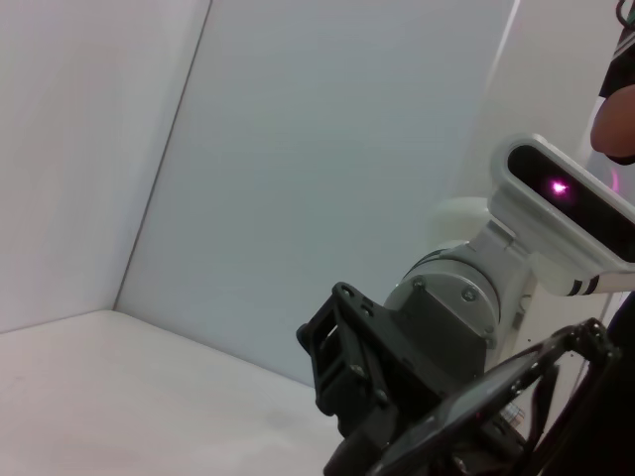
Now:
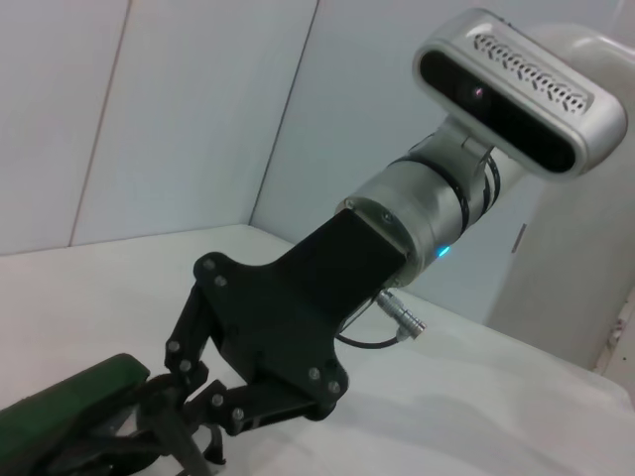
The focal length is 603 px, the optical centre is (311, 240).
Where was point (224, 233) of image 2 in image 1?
[83, 323]
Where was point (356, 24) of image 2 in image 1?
[231, 97]
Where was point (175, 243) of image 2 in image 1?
[18, 343]
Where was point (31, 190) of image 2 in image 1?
out of view
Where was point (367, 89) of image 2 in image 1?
[244, 164]
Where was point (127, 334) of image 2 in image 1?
out of view
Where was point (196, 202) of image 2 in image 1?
[48, 291]
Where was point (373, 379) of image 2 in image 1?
out of view
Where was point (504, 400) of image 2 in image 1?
out of view
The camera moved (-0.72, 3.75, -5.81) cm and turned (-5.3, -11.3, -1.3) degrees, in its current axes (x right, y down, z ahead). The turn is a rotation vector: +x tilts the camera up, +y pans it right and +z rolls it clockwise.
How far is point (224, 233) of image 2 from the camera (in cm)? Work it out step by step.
In image 1: (83, 323)
Lens distortion: small
With the camera's turn undone = (83, 323) rotated by (5.3, 11.3, 1.3) degrees = (211, 260)
Shift in y = 260 − 233 = 27 px
Pixels from centre = 260 − 240 = 20 px
Depth = (focal length × move down − pixels from centre × move ahead) / shift = (603 × 3.75 − 20 × (-5.81)) / 27 = (2261.25 − (-116.2)) / 27 = 2377.45 / 27 = 88.1 cm
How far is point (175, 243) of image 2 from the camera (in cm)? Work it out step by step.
In image 1: (18, 343)
Lens distortion: small
With the camera's turn undone = (18, 343) rotated by (5.3, 11.3, 1.3) degrees = (155, 276)
Shift in y = 276 − 243 = 33 px
Pixels from centre = 276 − 240 = 36 px
Depth = (focal length × move down − pixels from centre × move ahead) / shift = (603 × 3.75 − 36 × (-5.81)) / 33 = (2261.25 − (-209.16)) / 33 = 2470.41 / 33 = 74.9 cm
